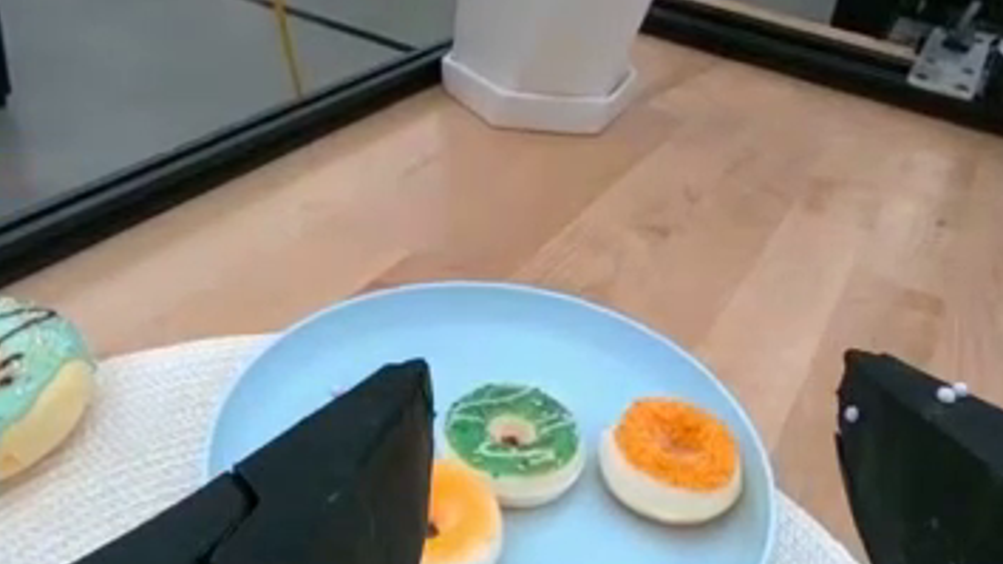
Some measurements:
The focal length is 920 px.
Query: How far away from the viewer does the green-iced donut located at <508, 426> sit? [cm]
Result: 32.2 cm
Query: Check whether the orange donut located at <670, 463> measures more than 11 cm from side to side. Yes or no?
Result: no
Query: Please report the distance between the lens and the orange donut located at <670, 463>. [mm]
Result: 309 mm
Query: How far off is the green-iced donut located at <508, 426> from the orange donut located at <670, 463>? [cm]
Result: 5.7 cm
